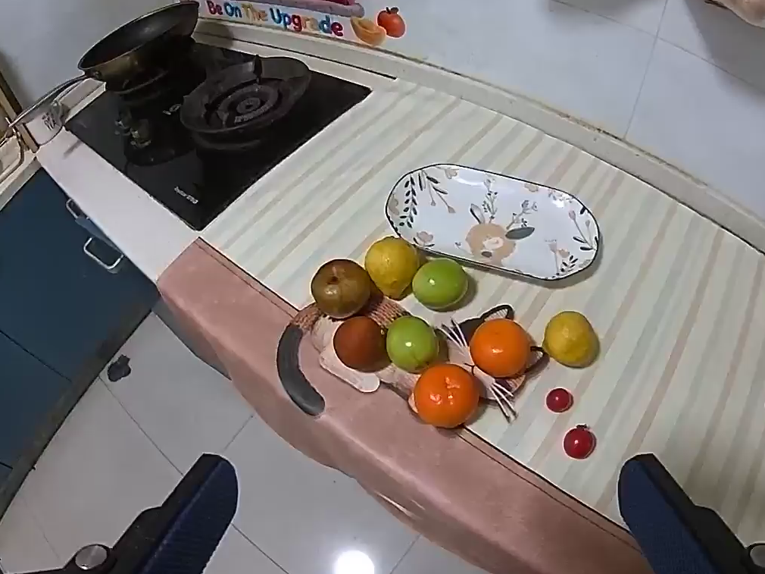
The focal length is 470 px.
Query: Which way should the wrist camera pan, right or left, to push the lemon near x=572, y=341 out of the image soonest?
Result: left
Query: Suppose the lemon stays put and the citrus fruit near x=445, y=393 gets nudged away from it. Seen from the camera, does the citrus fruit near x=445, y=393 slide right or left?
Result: left
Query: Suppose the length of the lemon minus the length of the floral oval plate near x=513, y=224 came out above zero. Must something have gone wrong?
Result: yes
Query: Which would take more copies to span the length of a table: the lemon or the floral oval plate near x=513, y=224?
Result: the lemon
